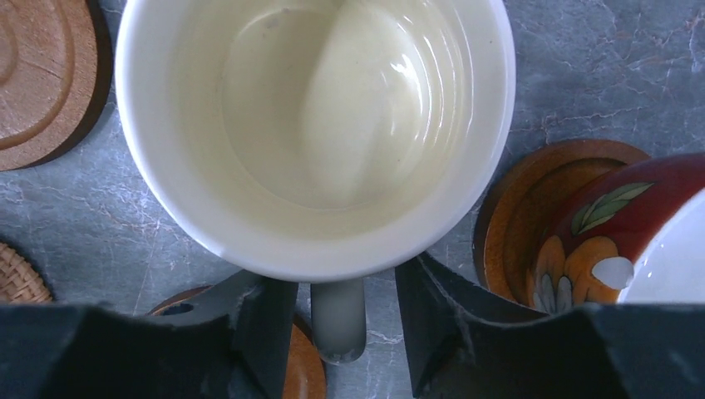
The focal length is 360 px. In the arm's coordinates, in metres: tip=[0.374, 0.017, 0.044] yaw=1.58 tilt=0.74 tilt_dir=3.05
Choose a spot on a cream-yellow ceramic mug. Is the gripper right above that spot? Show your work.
Cream-yellow ceramic mug: at (316, 125)
Where the gripper would land: (346, 241)
Offset right in the image ≈ -0.012 m
Offset up in the image ≈ 0.046 m
Image right, in the arm's axes = (cos(yaw), sin(yaw)) = (cos(1.58), sin(1.58)) = (-0.009, 1.000)
Image up, in the arm's axes = (-sin(yaw), cos(yaw)) = (-1.000, -0.009)
Move = offset right × image right + offset up × image up = -0.012 × (-0.009, 1.000) + 0.046 × (-1.000, -0.009) = (-0.046, -0.012) m
Target = tip + move = (0.374, 0.017) + (-0.046, -0.012) = (0.328, 0.005) m
Distance to move = √((-0.046)² + (-0.012)²) = 0.048 m
Lined up (within 0.02 m)? 0.048 ≥ 0.02, so no
